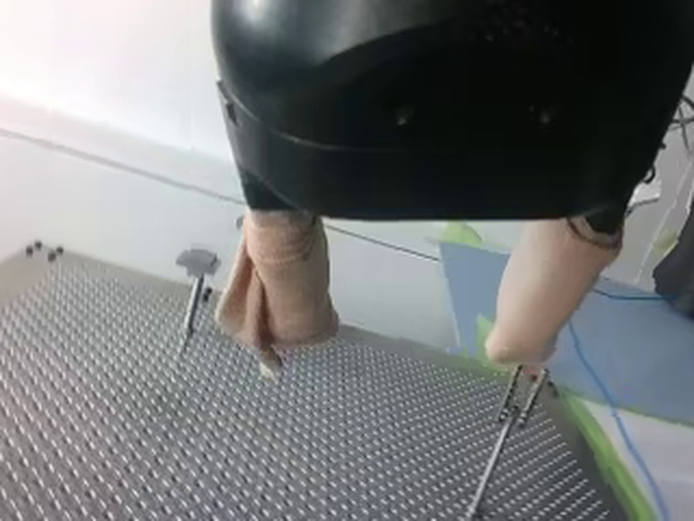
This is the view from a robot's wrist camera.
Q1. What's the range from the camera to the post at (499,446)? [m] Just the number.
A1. 0.637

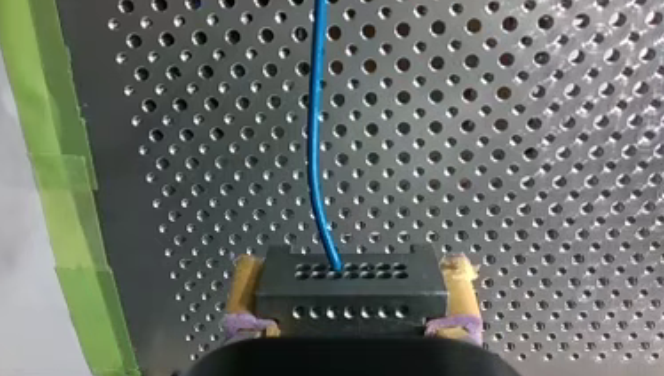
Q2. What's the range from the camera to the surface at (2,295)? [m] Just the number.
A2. 0.408

